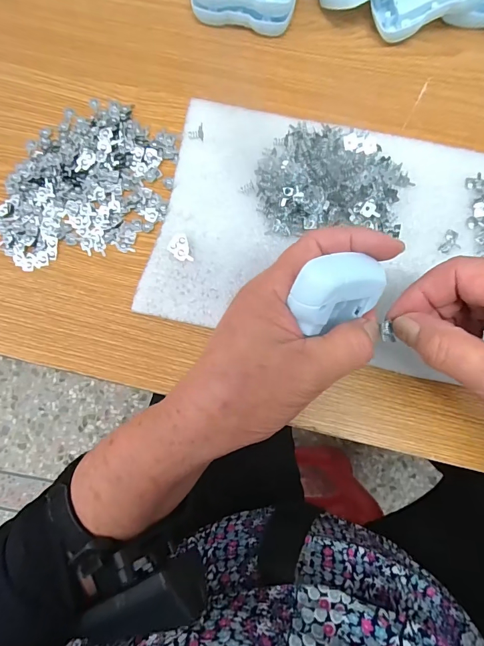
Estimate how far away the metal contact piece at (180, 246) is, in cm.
29.3
